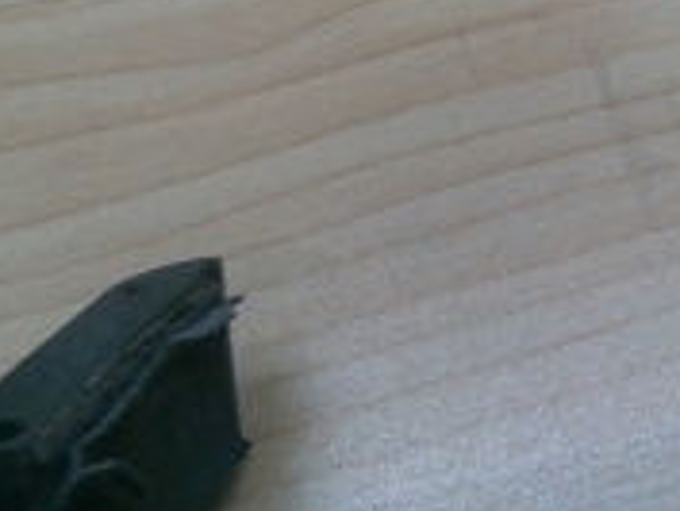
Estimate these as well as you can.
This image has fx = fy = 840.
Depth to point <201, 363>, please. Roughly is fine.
Looks like 8 cm.
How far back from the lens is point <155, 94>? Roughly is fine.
The depth is 13 cm.
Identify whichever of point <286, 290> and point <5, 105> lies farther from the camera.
Point <5, 105> is further.
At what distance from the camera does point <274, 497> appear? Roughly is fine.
Around 10 cm.
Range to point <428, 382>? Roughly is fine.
I'd say 11 cm.
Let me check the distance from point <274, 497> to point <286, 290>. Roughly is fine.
About 3 cm, straight-line.
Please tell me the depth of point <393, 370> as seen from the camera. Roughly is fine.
11 cm or so.
